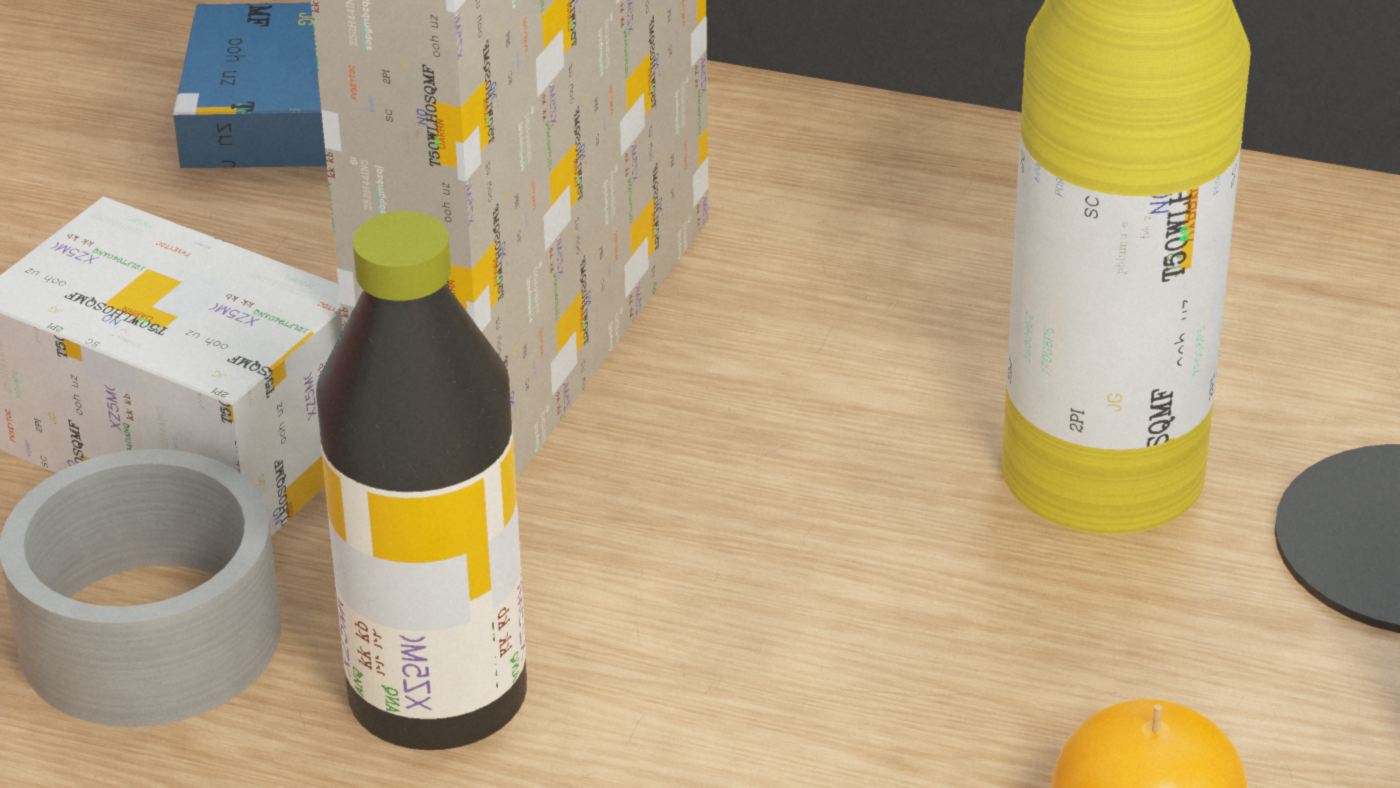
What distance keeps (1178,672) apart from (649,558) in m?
0.20

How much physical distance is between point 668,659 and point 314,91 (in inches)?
14.11

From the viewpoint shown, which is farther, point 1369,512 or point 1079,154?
point 1369,512

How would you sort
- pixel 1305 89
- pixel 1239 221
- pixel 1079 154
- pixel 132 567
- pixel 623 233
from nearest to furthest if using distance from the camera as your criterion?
1. pixel 1079 154
2. pixel 132 567
3. pixel 623 233
4. pixel 1239 221
5. pixel 1305 89

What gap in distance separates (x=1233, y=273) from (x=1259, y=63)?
0.24m

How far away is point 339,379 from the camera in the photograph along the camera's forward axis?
1061 mm

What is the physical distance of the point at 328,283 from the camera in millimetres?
1228

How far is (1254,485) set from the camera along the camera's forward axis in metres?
1.24

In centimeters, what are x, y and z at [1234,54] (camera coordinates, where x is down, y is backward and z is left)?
(-11.4, -111.8, -17.9)

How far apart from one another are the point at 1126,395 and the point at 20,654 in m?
0.40

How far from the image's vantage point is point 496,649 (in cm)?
112.2

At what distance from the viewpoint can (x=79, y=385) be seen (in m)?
1.22

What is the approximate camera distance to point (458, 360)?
1.05 m

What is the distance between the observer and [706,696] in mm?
1156

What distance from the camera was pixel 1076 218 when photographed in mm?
1142

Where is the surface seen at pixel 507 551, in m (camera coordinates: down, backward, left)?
(0.052, -1.105, 0.064)

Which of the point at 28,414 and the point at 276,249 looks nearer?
the point at 28,414
